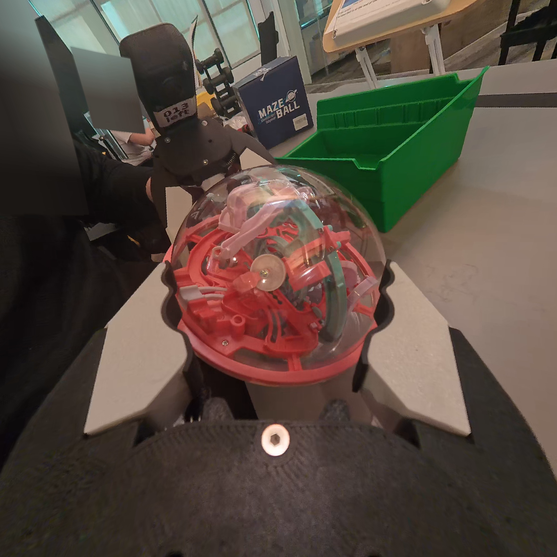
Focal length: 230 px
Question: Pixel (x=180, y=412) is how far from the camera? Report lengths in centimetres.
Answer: approximately 6.9 centimetres

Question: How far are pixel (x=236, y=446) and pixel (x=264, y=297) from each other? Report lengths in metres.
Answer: approximately 0.086 metres

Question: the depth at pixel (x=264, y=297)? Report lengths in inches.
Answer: approximately 5.1 inches

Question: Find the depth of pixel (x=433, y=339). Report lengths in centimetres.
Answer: approximately 7.8 centimetres

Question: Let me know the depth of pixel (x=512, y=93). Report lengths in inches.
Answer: approximately 16.1 inches

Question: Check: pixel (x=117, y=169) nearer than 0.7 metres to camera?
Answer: yes

